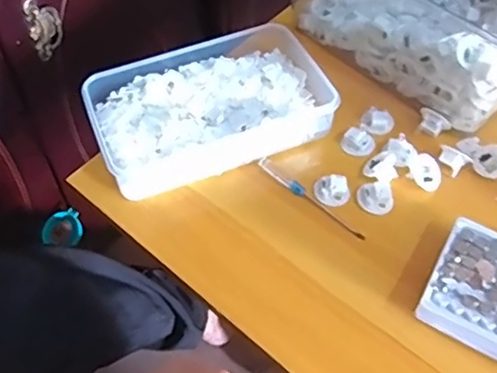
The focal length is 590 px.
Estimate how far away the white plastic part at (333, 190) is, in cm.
56.1
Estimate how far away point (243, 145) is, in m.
0.605
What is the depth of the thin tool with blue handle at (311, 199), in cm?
56.2
